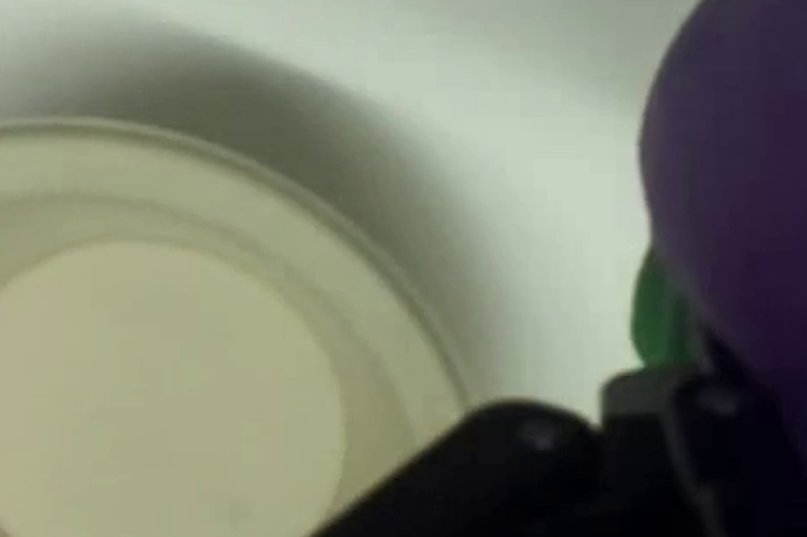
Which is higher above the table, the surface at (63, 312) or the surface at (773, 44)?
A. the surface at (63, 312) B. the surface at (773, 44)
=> B. the surface at (773, 44)
